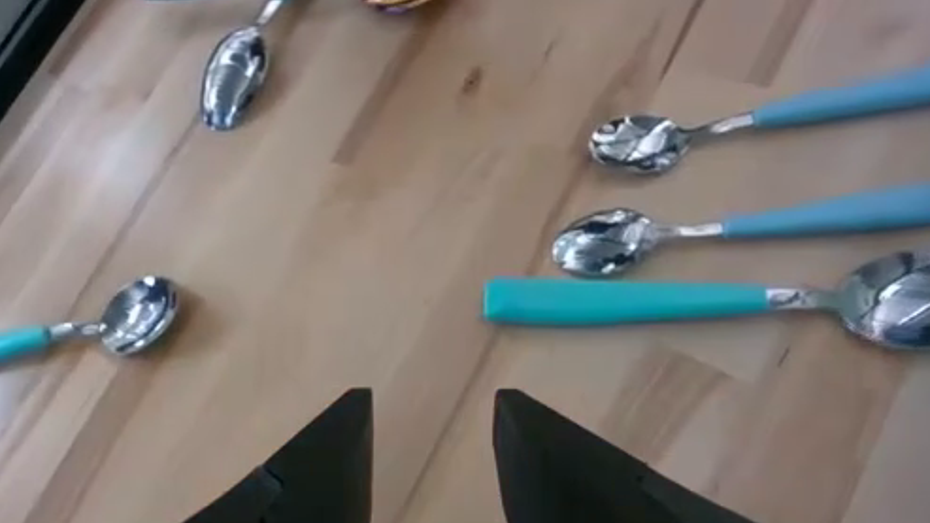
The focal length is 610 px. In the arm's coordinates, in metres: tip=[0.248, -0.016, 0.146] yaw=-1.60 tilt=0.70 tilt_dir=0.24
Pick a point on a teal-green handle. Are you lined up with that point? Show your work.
Teal-green handle: at (714, 303)
Going straight down, the gripper lands at: (488, 471)
Error right in the image ≈ 0.094 m
Error up in the image ≈ 0.063 m
Image right, in the arm's axes = (cos(yaw), sin(yaw)) = (cos(-1.60), sin(-1.60)) = (-0.029, -1.000)
Image up, in the arm's axes = (-sin(yaw), cos(yaw)) = (1.000, -0.029)
Move = error right × image right + error up × image up = 0.094 × (-0.029, -1.000) + 0.063 × (1.000, -0.029) = (0.060, -0.096) m
New position = tip + move = (0.248, -0.016) + (0.060, -0.096) = (0.308, -0.112) m
Length of the move = √(0.060² + (-0.096)²) = 0.113 m
Lined up (within 0.02 m)? 0.113 ≥ 0.02, so no
